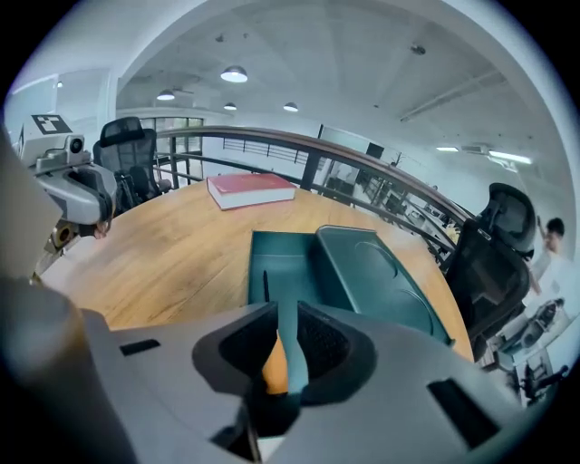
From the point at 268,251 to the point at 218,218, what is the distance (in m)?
0.167

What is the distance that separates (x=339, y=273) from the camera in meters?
0.172

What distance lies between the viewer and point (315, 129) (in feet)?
13.795

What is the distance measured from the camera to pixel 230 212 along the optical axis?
0.343 m

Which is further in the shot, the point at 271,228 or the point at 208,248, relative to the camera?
the point at 271,228

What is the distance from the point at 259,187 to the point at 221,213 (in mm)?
140

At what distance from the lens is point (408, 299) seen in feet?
0.479

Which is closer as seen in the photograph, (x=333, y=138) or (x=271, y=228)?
(x=271, y=228)

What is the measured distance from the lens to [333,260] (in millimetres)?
189

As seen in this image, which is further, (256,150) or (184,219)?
(256,150)

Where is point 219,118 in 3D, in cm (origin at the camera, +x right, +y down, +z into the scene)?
(-288.4, -477.8, 423.5)

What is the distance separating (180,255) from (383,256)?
36.4 cm

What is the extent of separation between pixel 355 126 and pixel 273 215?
529.9cm

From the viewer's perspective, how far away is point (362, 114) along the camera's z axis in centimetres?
318.1

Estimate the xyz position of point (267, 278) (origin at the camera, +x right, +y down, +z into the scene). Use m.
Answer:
(-0.036, 0.072, 0.214)

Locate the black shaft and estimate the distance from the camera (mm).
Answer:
[265, 284], 206 mm

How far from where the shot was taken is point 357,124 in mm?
3520

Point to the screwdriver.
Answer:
[272, 359]

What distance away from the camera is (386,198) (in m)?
2.609
